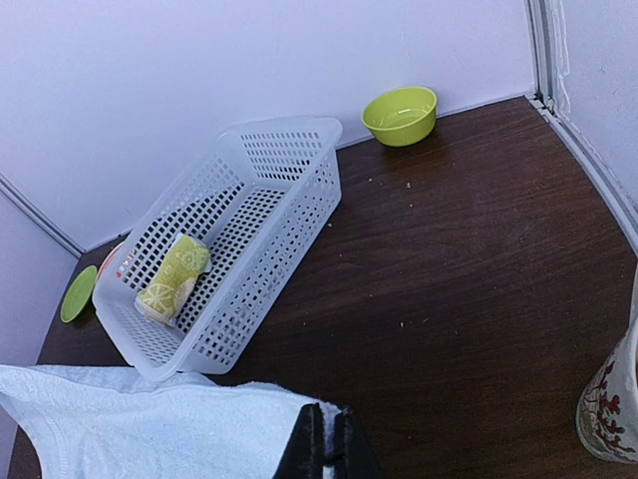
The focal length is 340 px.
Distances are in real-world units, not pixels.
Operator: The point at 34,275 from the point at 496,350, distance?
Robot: About 40.3 inches
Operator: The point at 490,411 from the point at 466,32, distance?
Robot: About 18.6 inches
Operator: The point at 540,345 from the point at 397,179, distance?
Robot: About 10.8 inches
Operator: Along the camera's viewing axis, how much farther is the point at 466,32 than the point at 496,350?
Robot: About 5.7 inches
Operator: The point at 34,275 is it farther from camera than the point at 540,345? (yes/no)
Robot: Yes
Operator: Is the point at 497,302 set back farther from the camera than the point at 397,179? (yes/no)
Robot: No
